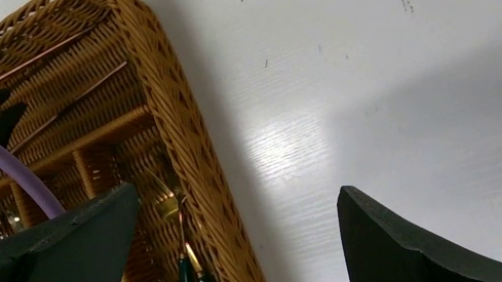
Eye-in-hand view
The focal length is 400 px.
What distance is the wicker tray at (141, 117) from the camera at?
(A) 16.7 cm
(B) 8.5 cm
(C) 32.7 cm
(D) 64.0 cm
C
In this picture, the wicker tray at (141, 117) is left of the gripper or right?
(A) left
(B) right
A
